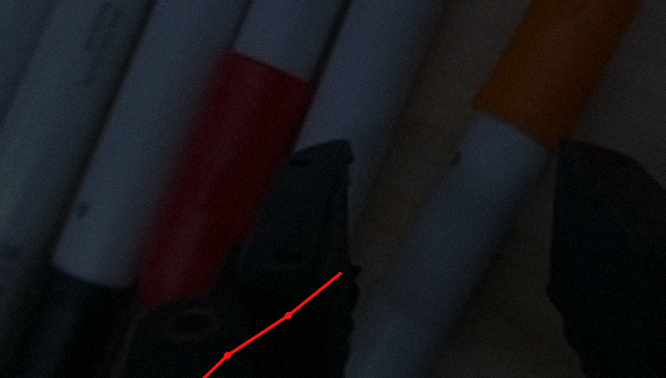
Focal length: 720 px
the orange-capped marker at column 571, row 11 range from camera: 11.2 cm.
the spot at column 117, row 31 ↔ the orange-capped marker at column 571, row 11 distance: 7.8 cm.
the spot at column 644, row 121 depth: 12.4 cm.
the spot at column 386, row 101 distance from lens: 12.1 cm.
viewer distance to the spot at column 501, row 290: 12.8 cm.
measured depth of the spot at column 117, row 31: 13.0 cm.
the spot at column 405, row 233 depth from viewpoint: 13.2 cm.
